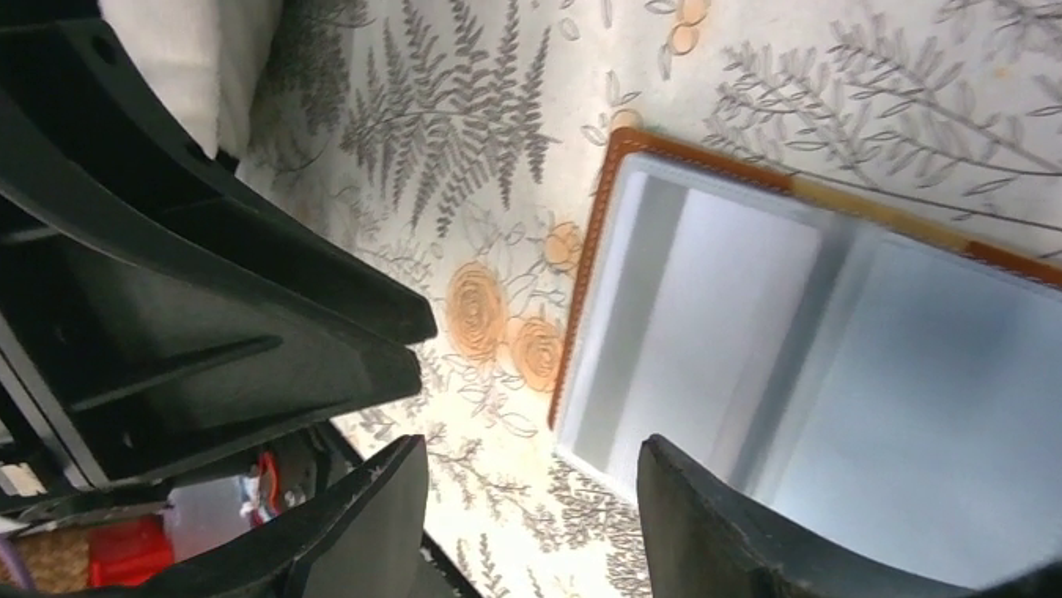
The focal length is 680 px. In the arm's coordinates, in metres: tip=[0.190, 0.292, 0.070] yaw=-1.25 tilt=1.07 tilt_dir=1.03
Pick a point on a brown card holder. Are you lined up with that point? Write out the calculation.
Brown card holder: pixel (829, 197)
Spot straight below the gripper: (676, 416)
Error right in the picture ≈ 0.032 m
Error up in the picture ≈ 0.056 m
Picture right, in the arm's axes = (cos(yaw), sin(yaw)) = (cos(-1.25), sin(-1.25)) = (0.315, -0.949)
Picture up, in the arm's axes = (-sin(yaw), cos(yaw)) = (0.949, 0.315)
Move = error right × picture right + error up × picture up = 0.032 × (0.315, -0.949) + 0.056 × (0.949, 0.315) = (0.063, -0.013) m
New position = tip + move = (0.190, 0.292) + (0.063, -0.013) = (0.253, 0.279) m
Length of the move = √(0.063² + (-0.013)²) = 0.064 m
Lined up (within 0.02 m)? 0.064 ≥ 0.02, so no
